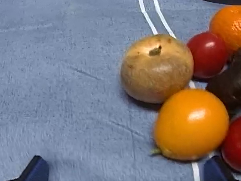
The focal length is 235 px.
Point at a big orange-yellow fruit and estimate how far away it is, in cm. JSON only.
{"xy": [191, 123], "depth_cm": 10.4}
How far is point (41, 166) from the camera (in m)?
0.104
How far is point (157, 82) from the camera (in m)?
0.122
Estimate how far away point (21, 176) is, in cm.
8.9
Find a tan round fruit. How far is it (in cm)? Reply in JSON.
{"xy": [156, 68], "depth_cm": 12.3}
